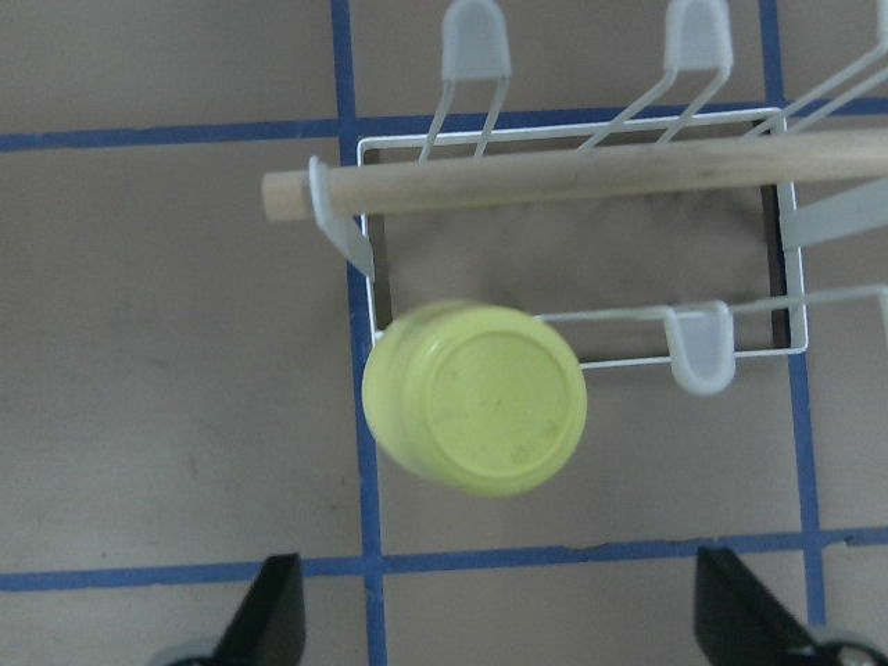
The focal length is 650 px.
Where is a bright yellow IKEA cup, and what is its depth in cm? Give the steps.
Pixel: (476, 389)
Opposite edges: (446, 483), (504, 308)
Size in the image = √((504 − 446)² + (483 − 308)²) = 184 px
Real size ≈ 5.5 cm
Distance = focal length × real size ÷ size in the image = 650 × 5.5 ÷ 184 = 19.4 cm
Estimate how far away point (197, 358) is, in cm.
34.7
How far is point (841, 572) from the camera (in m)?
0.349
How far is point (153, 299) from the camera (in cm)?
34.7
